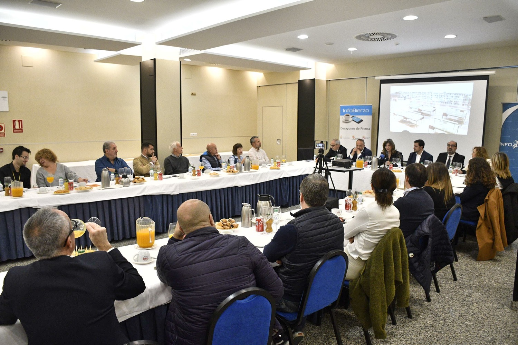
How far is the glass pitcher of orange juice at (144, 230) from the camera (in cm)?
240.2
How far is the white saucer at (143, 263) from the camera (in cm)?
221.7
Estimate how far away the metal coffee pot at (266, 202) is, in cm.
295.9
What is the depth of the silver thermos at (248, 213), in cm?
293.0
